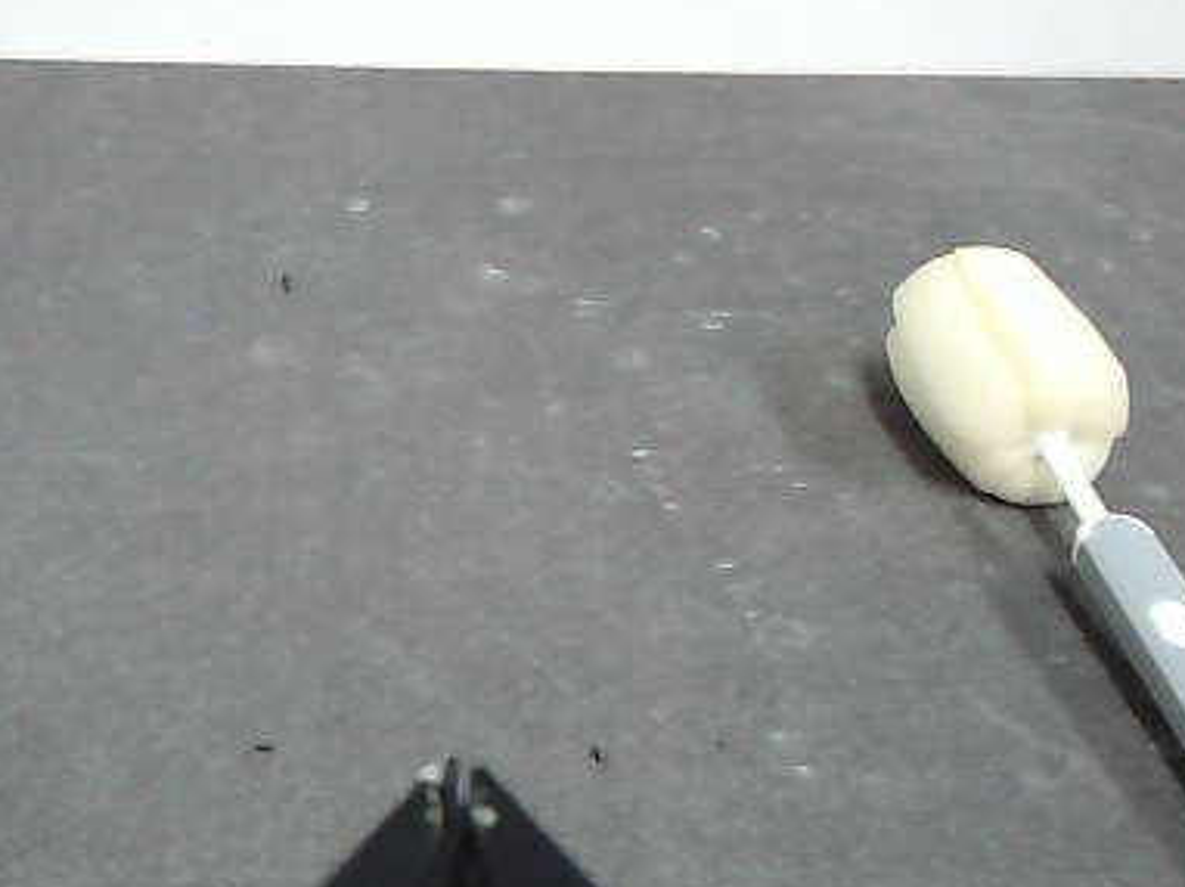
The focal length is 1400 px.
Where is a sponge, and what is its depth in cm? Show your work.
Location: (997, 361)
Edges: (918, 268), (1091, 476)
Apparent size = √((1091 - 918)² + (476 - 268)²) = 271 px
Real size ≈ 8.1 cm
Distance from the camera = focal length · real size / apparent size = 1400 · 8.1 / 271 = 41.8 cm
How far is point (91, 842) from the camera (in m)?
0.283
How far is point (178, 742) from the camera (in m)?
0.307
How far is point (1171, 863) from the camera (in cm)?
29.1
